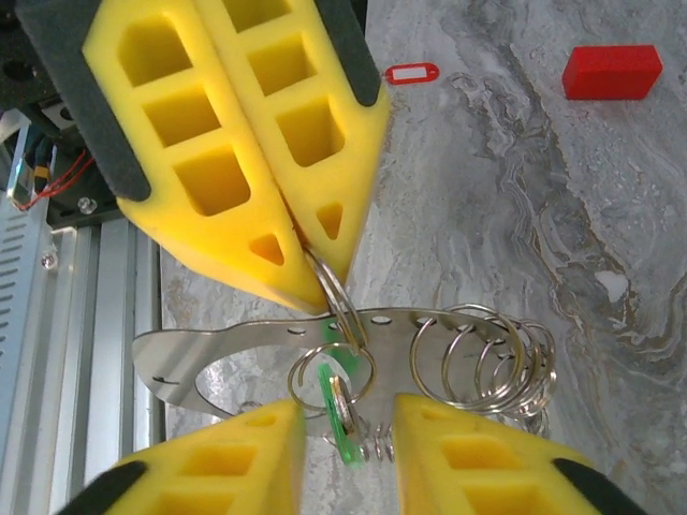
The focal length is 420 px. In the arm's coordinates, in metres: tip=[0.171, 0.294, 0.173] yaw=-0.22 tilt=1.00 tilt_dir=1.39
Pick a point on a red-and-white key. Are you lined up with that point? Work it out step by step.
Red-and-white key: at (410, 74)
Where the gripper would land if it went straight down: (369, 475)
Error right in the image ≈ 0.053 m
Error up in the image ≈ 0.323 m
Image right, in the arm's axes = (cos(yaw), sin(yaw)) = (cos(-0.22), sin(-0.22)) = (0.976, -0.218)
Image up, in the arm's axes = (-sin(yaw), cos(yaw)) = (0.218, 0.976)
Move = error right × image right + error up × image up = 0.053 × (0.976, -0.218) + 0.323 × (0.218, 0.976) = (0.122, 0.304) m
Target = tip + move = (0.171, 0.294) + (0.122, 0.304) = (0.293, 0.598) m
Length of the move = √(0.122² + 0.304²) = 0.328 m
Lined up (within 0.02 m)? 0.328 ≥ 0.02, so no
